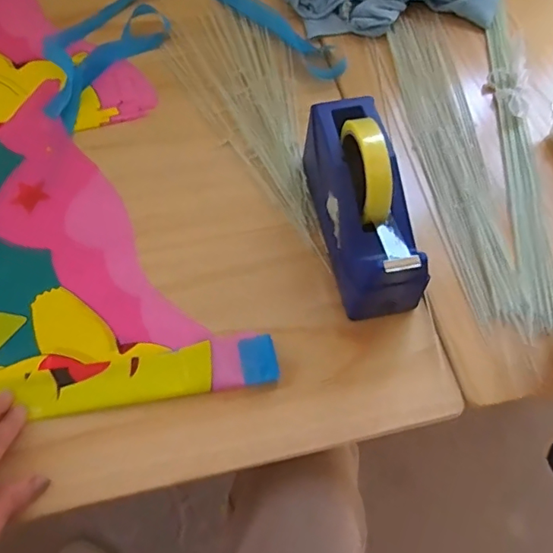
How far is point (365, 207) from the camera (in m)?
0.460
